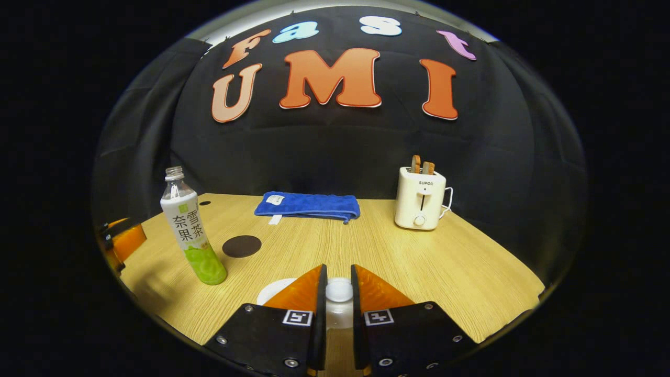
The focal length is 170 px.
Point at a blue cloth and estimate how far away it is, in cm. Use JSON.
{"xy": [299, 204], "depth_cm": 54.7}
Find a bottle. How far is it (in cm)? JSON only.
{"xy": [205, 261], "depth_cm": 17.6}
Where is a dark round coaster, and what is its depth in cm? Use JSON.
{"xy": [243, 245], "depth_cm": 32.4}
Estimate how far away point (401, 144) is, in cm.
57.9
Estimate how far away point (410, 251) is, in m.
0.323
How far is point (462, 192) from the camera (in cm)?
60.2
